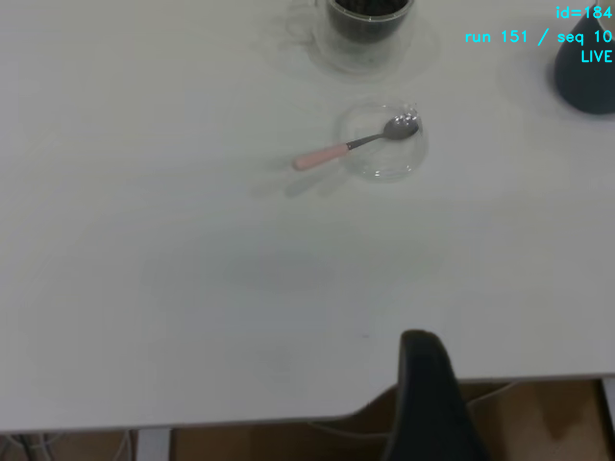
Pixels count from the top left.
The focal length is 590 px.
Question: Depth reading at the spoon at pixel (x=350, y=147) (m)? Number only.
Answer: 0.544

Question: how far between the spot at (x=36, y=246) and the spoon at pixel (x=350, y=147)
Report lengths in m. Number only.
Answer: 0.282

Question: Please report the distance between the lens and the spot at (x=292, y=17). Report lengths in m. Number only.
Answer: 0.614

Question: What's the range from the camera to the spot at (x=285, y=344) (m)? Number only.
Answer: 0.466

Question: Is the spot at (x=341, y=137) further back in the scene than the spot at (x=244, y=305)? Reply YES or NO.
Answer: YES

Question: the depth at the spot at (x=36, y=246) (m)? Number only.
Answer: 0.485

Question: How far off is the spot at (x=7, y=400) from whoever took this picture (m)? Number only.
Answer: 0.433

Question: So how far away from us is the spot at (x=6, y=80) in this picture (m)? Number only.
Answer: 0.553

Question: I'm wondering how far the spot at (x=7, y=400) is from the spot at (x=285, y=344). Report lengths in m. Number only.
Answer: 0.207

